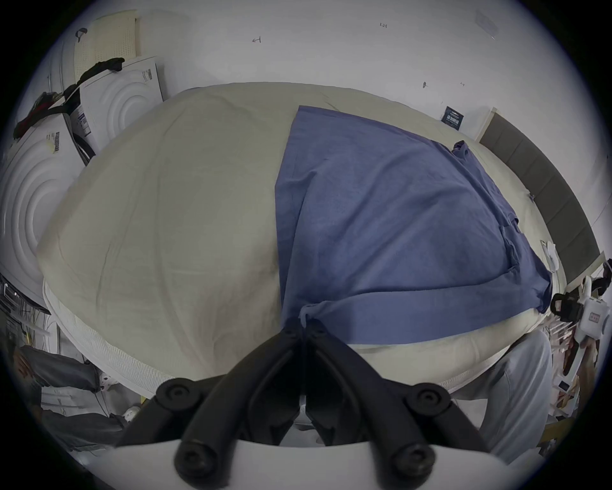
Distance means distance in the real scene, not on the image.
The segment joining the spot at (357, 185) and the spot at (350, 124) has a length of 0.22 m.
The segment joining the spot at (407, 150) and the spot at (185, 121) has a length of 0.54 m.
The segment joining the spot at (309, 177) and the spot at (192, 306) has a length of 0.19 m.
